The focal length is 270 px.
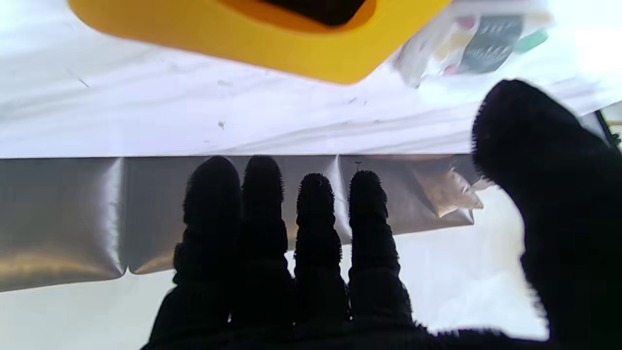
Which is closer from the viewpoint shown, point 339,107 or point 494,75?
point 494,75

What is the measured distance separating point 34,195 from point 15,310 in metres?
0.14

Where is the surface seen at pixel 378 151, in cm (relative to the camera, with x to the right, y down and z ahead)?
(16.1, -5.7, 62.4)

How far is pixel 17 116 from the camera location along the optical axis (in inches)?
10.85

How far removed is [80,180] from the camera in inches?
15.10

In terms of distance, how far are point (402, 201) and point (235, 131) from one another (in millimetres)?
424

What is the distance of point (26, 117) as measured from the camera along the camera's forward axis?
11.03 inches

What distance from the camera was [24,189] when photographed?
35.3 centimetres

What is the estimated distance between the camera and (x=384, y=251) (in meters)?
0.12

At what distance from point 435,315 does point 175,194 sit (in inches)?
22.11

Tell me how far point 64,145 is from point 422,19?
1.444ft

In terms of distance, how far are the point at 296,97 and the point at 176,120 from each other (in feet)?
0.52

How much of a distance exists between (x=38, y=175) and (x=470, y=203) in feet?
3.01

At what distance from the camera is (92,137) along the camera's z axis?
0.34m

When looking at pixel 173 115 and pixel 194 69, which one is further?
pixel 173 115

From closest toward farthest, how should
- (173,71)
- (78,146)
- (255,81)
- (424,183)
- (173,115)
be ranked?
(173,71)
(255,81)
(173,115)
(78,146)
(424,183)

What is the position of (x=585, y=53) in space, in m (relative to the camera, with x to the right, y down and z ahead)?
(0.373, -0.165, 0.350)

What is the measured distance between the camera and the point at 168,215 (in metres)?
0.41

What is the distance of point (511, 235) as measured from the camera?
77.2cm

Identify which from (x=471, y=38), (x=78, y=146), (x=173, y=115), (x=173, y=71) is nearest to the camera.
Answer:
(x=471, y=38)

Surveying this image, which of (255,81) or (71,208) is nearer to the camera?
(255,81)

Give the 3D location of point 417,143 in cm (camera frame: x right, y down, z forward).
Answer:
(24.7, -7.5, 60.8)

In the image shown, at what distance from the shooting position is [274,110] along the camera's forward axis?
35.6 cm
